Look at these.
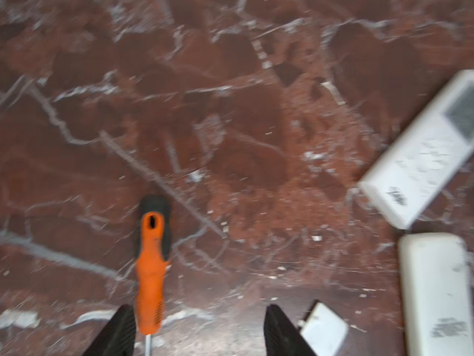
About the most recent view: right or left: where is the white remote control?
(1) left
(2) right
(2)
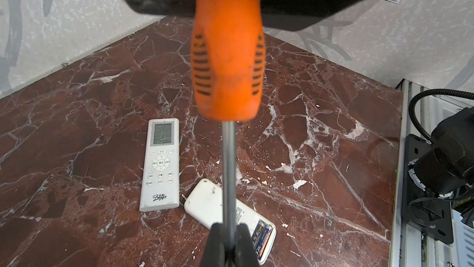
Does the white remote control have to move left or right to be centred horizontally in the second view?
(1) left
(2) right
(2)
